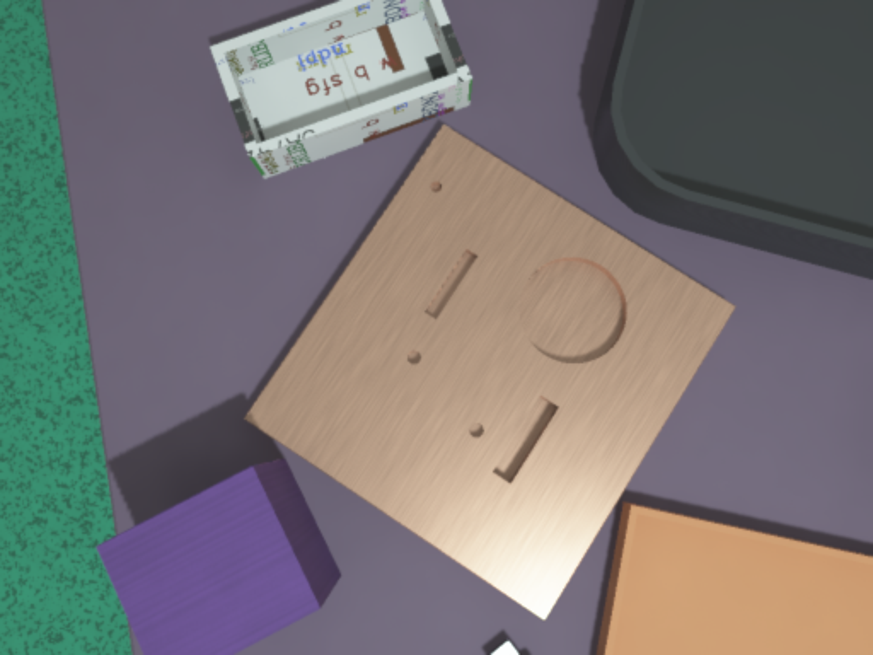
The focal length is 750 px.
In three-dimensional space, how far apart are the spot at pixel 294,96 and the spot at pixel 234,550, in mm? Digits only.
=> 201
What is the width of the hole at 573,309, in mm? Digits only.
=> 47
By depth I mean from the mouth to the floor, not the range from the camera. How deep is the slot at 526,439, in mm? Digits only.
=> 9
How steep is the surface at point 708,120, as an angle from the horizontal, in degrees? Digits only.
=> 0
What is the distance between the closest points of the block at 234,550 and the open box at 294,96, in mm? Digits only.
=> 127
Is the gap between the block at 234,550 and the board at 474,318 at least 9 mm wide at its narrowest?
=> nope
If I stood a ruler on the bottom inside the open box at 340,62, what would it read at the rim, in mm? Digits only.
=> 23
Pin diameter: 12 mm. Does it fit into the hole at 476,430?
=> nope
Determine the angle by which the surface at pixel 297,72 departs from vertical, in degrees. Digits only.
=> 90
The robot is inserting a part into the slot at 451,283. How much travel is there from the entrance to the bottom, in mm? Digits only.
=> 6
